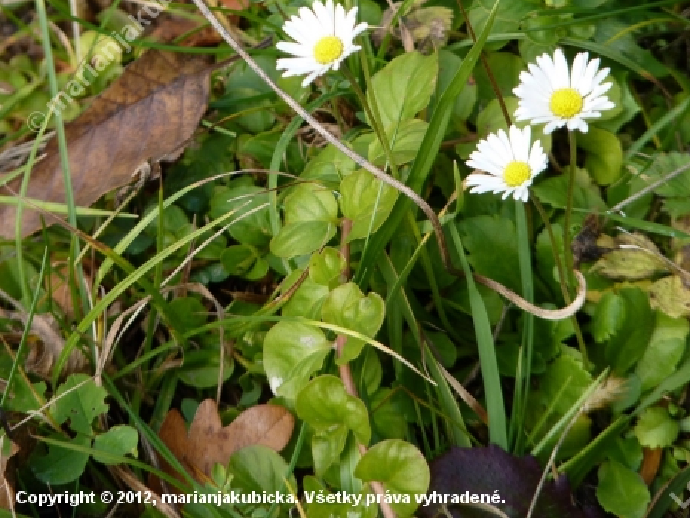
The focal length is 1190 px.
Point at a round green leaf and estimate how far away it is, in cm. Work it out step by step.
Pixel: (293, 356)
Endpoints: (276, 395), (306, 325)
Size in the image = √((306 - 276)² + (395 - 325)²) = 76 px
True size ≈ 1.7 cm
Depth = focal length · true size / size in the image = 1190 · 1.7 / 76 = 26.6 cm
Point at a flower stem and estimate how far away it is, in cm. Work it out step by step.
Pixel: (570, 242)
Endpoints: (567, 132), (585, 367)
Size in the image = √((585 - 567)² + (367 - 132)²) = 236 px
True size ≈ 5.2 cm
Depth = focal length · true size / size in the image = 1190 · 5.2 / 236 = 26.2 cm
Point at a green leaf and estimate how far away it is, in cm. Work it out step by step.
Pixel: (331, 419)
Endpoints: (324, 376), (337, 459)
Size in the image = √((337 - 324)² + (459 - 376)²) = 84 px
True size ≈ 1.9 cm
Depth = focal length · true size / size in the image = 1190 · 1.9 / 84 = 26.9 cm
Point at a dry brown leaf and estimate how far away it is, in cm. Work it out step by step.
Pixel: (220, 437)
Endpoints: (159, 456), (294, 419)
Size in the image = √((294 - 159)² + (456 - 419)²) = 140 px
True size ≈ 3.3 cm
Depth = focal length · true size / size in the image = 1190 · 3.3 / 140 = 28.1 cm
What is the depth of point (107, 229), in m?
0.320
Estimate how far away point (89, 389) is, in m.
0.287
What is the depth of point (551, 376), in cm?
28.1
